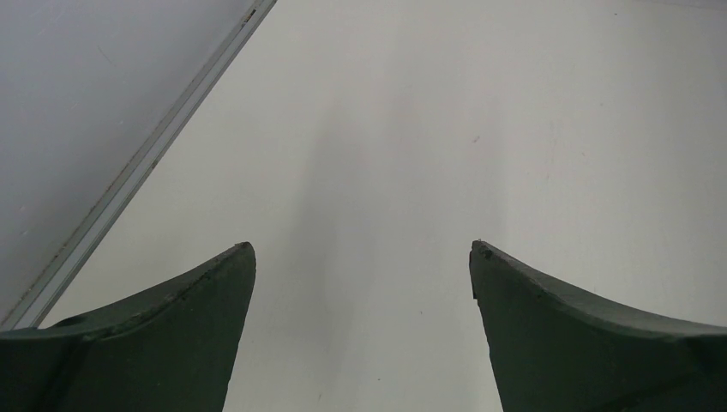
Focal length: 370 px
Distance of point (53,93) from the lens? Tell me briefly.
The estimated depth of point (53,93) from the camera is 26 centimeters.
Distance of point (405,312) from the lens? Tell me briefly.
The estimated depth of point (405,312) from the camera is 22 centimeters.
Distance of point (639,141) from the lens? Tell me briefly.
The estimated depth of point (639,141) from the camera is 29 centimeters.
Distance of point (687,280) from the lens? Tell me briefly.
The estimated depth of point (687,280) from the camera is 23 centimeters.
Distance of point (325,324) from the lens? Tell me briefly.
The estimated depth of point (325,324) from the camera is 22 centimeters.
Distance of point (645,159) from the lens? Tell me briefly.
The estimated depth of point (645,159) from the camera is 28 centimeters.
